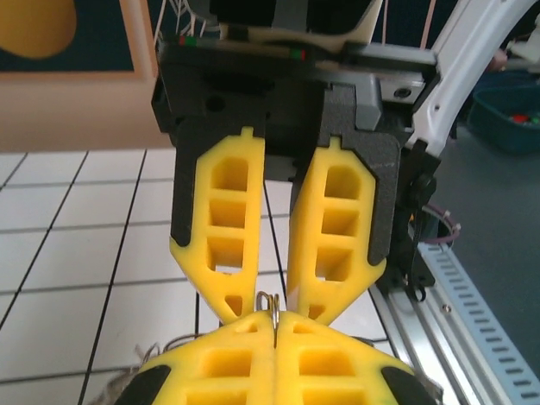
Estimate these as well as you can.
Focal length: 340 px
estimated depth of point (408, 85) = 0.12m.
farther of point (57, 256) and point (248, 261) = Point (57, 256).
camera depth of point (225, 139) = 0.10m.
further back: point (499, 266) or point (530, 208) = Point (530, 208).
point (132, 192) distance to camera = 0.52m.
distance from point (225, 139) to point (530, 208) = 0.60m.
